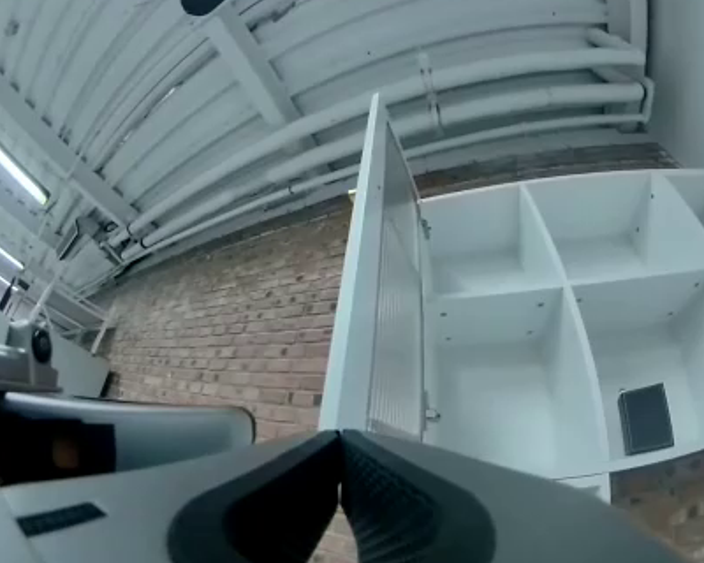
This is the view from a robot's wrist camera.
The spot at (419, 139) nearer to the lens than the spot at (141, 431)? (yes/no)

no

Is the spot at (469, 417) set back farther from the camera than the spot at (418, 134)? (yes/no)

no

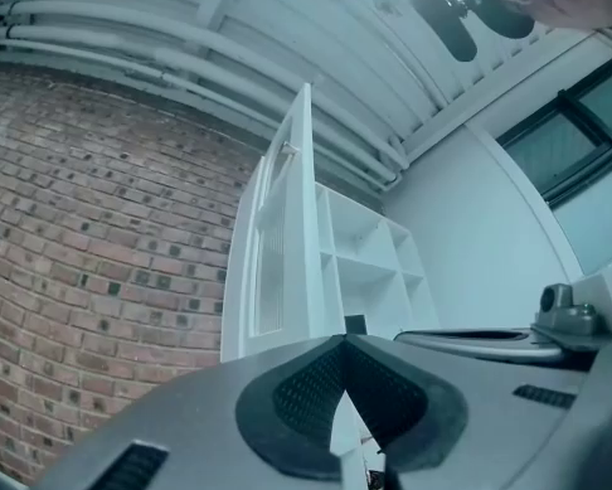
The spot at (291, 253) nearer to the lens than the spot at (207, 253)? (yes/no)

yes

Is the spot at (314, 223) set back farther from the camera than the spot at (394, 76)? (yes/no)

no

